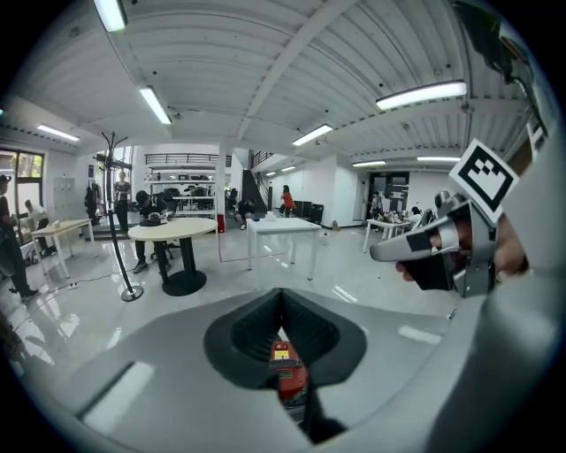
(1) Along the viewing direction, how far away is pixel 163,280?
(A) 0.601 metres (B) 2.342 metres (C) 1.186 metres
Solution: (C) 1.186 metres
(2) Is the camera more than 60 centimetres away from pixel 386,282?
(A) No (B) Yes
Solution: (B) Yes
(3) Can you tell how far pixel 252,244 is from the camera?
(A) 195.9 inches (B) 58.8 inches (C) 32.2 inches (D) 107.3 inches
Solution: (D) 107.3 inches
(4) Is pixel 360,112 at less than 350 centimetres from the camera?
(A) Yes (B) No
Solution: (A) Yes
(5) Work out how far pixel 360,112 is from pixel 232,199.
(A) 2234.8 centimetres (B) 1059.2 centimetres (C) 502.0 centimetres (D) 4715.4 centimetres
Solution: (C) 502.0 centimetres
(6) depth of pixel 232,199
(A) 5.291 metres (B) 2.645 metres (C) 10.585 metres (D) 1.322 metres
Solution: (A) 5.291 metres
